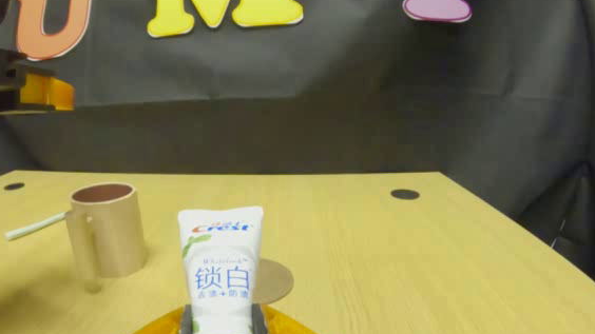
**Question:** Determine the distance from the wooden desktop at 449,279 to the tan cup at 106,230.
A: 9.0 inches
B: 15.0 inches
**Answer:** B

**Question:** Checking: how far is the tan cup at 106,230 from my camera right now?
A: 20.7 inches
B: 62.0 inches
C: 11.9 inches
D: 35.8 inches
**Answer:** C

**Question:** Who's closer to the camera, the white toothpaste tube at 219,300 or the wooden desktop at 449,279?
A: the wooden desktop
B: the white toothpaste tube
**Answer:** B

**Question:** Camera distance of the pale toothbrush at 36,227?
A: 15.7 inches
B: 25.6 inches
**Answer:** A

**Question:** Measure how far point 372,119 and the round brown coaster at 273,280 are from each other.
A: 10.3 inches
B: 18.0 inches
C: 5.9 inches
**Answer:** B

